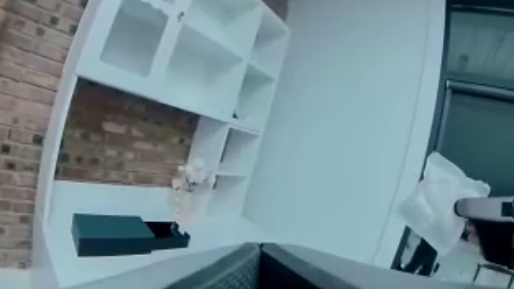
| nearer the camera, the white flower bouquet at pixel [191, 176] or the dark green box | The dark green box. |
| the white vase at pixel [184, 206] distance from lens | 1136 millimetres. |
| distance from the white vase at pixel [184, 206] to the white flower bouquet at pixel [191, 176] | 178 millimetres. |
